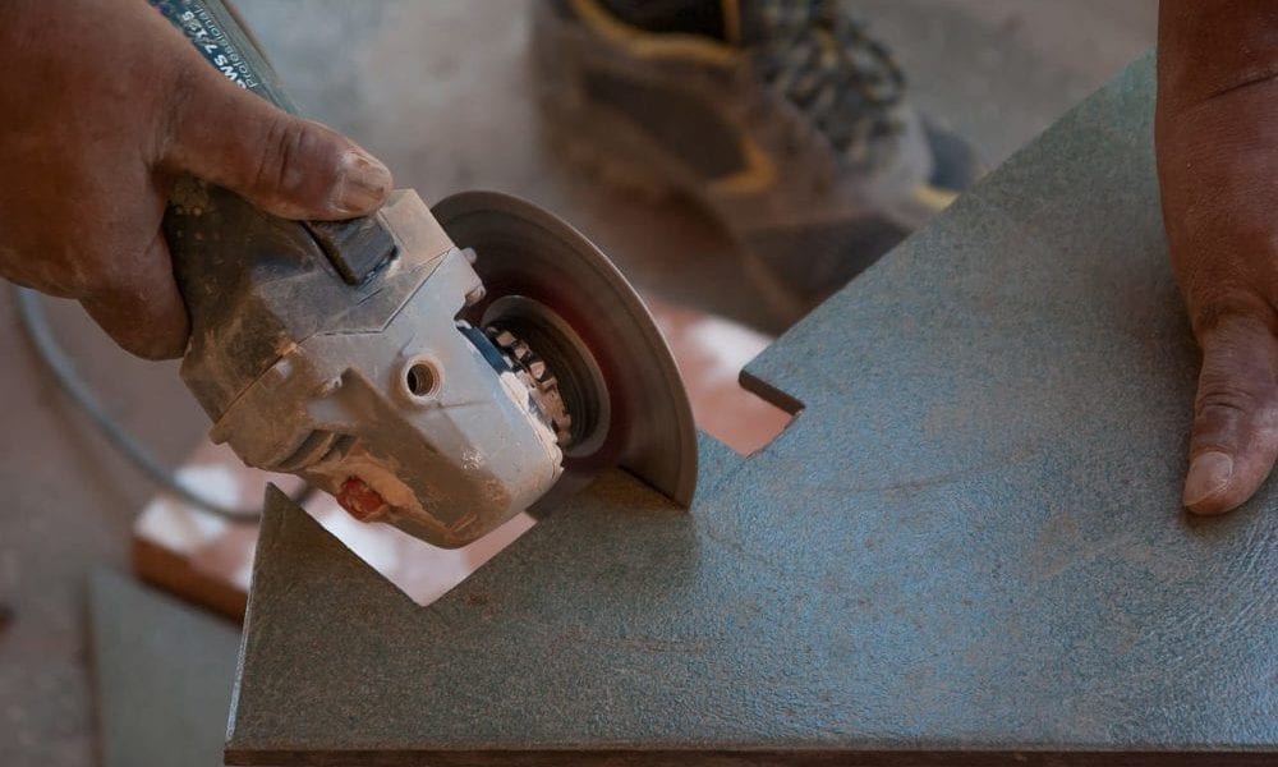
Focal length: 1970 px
- How much does the grinder cutting disc measure along its longest side?
- approximately 10.8 cm
